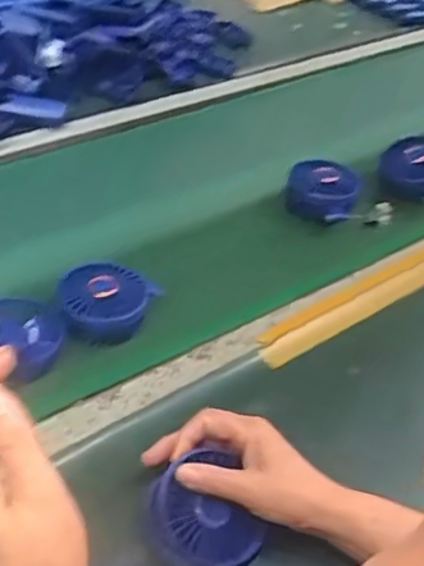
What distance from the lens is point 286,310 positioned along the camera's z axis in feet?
2.44

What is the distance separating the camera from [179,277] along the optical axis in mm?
772

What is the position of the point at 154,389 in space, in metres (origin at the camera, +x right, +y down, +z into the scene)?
(-0.052, 0.097, 0.638)

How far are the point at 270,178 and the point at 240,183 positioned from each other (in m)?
0.06

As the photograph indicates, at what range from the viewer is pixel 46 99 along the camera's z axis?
38.38 inches

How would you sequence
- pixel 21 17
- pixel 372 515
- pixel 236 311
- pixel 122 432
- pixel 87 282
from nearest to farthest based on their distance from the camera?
pixel 372 515 < pixel 122 432 < pixel 87 282 < pixel 236 311 < pixel 21 17

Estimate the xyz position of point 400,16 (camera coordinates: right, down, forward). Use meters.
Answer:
(0.344, -0.488, 1.421)

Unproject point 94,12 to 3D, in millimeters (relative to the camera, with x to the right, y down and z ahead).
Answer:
(-176, -397, 1091)

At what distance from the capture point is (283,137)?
1158 mm

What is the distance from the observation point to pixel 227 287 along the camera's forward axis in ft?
2.59

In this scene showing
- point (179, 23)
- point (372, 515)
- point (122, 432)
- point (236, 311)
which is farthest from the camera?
point (179, 23)

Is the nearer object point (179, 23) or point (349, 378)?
point (349, 378)

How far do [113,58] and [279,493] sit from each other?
0.76 meters

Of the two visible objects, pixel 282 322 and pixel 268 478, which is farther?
pixel 282 322

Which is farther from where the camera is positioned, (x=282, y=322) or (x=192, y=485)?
(x=282, y=322)

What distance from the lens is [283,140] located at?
3.786ft

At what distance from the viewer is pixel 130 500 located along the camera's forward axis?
0.53 m

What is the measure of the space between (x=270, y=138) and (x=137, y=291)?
0.52 m

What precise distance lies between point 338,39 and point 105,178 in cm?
59.3

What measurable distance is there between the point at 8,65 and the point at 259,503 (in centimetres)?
69.5

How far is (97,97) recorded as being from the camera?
3.346 ft

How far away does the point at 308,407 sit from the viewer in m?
0.66

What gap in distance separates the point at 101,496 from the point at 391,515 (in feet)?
0.70
